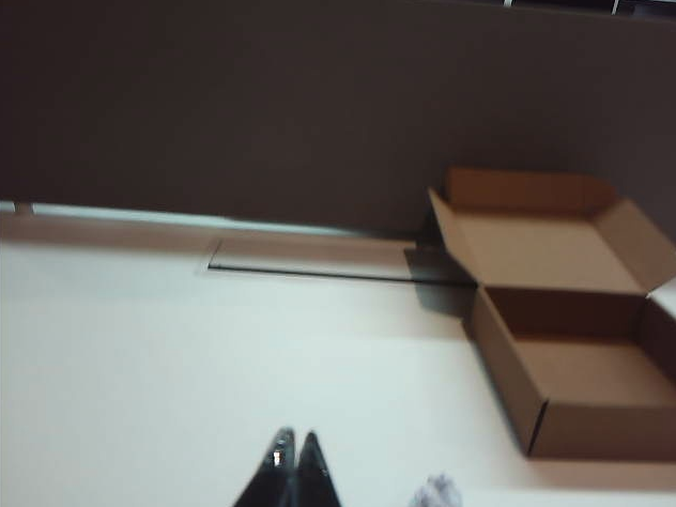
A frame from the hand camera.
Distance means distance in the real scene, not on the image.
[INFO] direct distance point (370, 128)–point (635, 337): 0.436 metres
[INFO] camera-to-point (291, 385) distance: 0.473 metres
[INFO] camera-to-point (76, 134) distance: 0.724 metres
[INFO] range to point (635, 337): 0.573 metres
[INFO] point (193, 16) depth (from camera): 0.644 metres
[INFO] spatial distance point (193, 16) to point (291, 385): 0.493 metres
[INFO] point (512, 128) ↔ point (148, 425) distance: 0.598 metres
